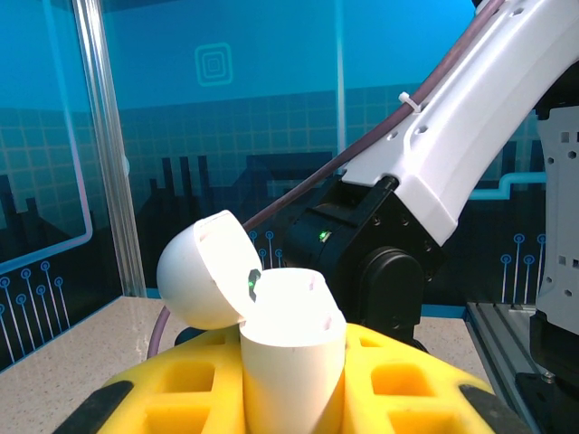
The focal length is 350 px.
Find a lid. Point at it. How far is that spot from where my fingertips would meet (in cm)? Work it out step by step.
Where the fingertips would meet: at (294, 345), depth ≈ 9.3 cm
Lid: at (208, 264), depth ≈ 7.0 cm
Ahead = object depth − fingertip depth = 7.0 − 9.3 = -2.3 cm
Right of the fingertips ≈ -1.7 cm
Down from the fingertips ≈ -2.5 cm
Straight-line distance = √(ahead² + right² + down²) = √((-2.3)² + (-1.7)² + (-2.5)²) = 3.8 cm
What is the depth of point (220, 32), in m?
0.667
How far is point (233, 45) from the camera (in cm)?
66.7
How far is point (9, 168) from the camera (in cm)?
57.6
